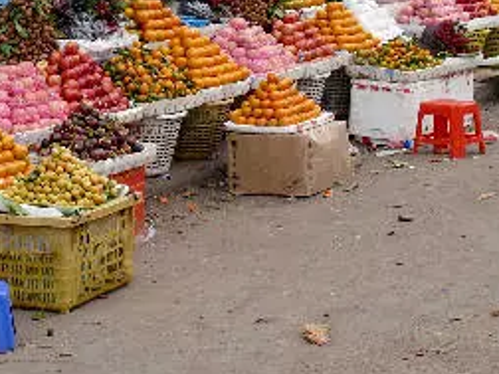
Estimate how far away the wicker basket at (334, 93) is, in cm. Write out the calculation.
Edge pixels: (339, 68), (336, 119)
Physical size ~ 39.0 cm
Apparent size = sqrt((339 - 336)**2 + (119 - 68)**2) = 51 px
Focal length ~ 1620 px
Distance from the camera = focal length * physical size / apparent size = 1620 * 39.0 / 51 = 1238.8 cm
